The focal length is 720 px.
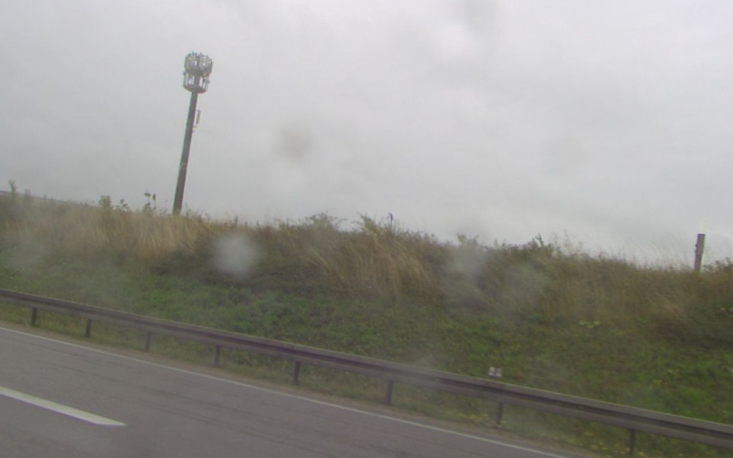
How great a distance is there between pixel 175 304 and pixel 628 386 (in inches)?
449

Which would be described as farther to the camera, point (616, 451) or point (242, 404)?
point (616, 451)

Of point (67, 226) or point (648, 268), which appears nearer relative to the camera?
point (648, 268)

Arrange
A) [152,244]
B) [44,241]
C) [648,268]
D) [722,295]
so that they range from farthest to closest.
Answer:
[44,241] → [152,244] → [648,268] → [722,295]

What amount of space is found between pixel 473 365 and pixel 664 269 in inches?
208

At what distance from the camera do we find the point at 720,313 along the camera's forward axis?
587 inches

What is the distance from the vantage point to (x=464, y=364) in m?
14.7

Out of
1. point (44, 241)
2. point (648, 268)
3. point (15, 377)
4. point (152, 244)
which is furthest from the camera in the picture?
point (44, 241)

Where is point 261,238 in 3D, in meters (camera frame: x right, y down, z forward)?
(-3.23, 0.28, 21.83)

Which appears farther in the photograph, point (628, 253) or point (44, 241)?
point (44, 241)

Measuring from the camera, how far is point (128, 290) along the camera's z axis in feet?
67.0

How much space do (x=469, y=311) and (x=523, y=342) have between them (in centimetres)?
180

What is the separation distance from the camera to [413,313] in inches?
667

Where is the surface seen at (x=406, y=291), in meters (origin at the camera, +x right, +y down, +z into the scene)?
(0.97, 1.50, 17.86)

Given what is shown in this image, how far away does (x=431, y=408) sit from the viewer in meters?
12.3

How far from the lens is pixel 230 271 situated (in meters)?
20.3

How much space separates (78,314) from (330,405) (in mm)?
8602

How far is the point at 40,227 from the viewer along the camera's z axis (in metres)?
26.0

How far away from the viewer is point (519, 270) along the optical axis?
17.5m

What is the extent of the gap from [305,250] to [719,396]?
436 inches

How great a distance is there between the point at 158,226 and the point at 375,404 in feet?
47.3

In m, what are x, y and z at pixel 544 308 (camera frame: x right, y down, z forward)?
(3.93, 1.73, 16.12)

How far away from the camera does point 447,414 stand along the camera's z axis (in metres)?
11.5
